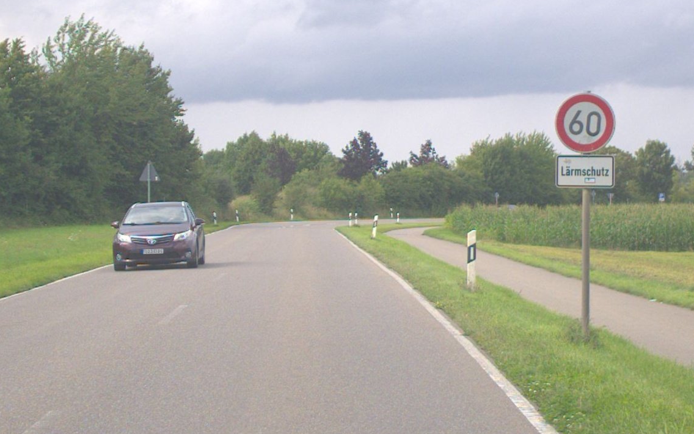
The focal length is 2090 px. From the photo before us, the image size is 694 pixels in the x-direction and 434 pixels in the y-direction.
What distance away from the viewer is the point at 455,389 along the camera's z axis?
1581 cm

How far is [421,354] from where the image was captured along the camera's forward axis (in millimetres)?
19071

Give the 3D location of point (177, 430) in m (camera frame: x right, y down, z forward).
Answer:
(-1.06, 1.32, 13.05)

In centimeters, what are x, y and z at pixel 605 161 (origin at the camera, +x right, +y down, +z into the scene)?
(258, -55, 2090)

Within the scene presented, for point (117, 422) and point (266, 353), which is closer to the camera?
point (117, 422)

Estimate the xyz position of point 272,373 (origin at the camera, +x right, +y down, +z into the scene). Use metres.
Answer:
(-0.60, 1.26, 17.03)

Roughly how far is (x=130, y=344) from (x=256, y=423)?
7.22 metres

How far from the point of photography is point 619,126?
20874mm

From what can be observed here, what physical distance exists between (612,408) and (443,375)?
3302mm

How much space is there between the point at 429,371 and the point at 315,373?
1.02 m

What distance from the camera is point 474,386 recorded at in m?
16.2

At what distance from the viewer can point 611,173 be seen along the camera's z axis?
68.5 feet

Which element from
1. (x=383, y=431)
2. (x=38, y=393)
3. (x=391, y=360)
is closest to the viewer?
(x=383, y=431)

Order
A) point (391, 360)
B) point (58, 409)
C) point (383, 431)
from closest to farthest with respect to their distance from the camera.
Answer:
point (383, 431)
point (58, 409)
point (391, 360)

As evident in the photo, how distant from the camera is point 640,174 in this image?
20797mm

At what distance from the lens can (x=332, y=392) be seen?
15528mm

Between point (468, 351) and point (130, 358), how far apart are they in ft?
10.5

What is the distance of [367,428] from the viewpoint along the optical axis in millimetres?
13233

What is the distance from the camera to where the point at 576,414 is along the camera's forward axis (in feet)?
44.2

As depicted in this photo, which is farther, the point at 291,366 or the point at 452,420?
the point at 291,366

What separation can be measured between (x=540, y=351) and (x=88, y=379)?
4.37m

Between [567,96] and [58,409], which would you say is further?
[567,96]

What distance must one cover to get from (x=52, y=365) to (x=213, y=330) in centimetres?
431
